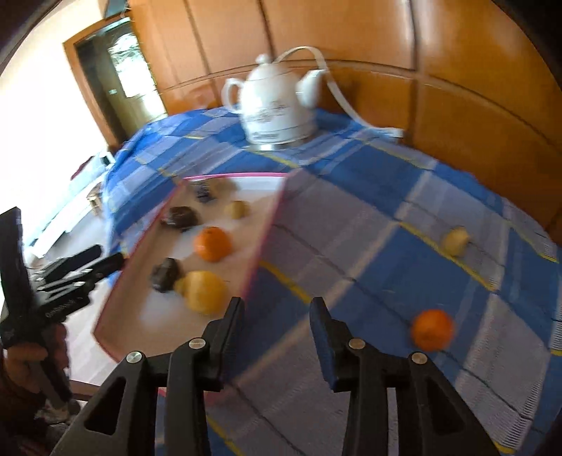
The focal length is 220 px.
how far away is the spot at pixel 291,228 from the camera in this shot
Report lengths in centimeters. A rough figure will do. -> Around 27 cm.
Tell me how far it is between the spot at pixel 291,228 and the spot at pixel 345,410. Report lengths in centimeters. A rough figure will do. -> Around 21 cm.
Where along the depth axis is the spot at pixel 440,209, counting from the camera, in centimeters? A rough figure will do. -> Around 25 cm.
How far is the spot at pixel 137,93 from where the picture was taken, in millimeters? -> Around 2603 mm.
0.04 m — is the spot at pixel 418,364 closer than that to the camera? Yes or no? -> No.
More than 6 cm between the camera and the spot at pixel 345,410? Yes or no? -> Yes.
